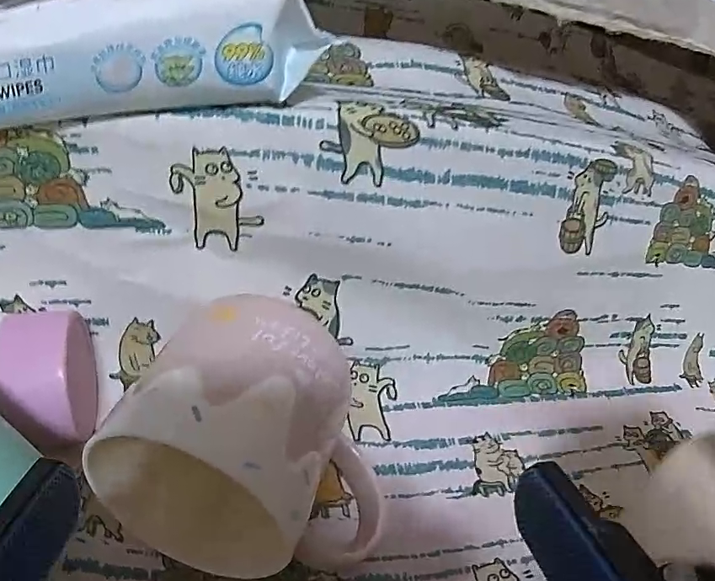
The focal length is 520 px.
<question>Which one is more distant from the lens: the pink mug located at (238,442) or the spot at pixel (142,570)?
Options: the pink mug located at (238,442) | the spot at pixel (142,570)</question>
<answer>the spot at pixel (142,570)</answer>
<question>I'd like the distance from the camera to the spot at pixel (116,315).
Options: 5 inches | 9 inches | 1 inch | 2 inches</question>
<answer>9 inches</answer>
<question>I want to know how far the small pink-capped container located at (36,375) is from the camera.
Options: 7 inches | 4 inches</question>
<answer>7 inches</answer>
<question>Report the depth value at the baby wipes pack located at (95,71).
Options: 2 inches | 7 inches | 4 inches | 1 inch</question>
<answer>7 inches</answer>
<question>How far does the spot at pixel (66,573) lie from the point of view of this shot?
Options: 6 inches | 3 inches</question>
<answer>6 inches</answer>
